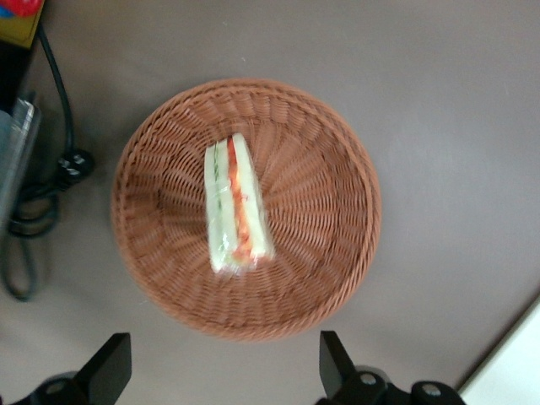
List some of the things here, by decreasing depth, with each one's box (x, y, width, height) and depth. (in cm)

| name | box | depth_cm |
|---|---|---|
| black power cord | [0, 24, 94, 277] | 39.9 |
| brown wicker basket | [112, 79, 269, 262] | 38.5 |
| wrapped sandwich | [204, 132, 70, 141] | 29.2 |

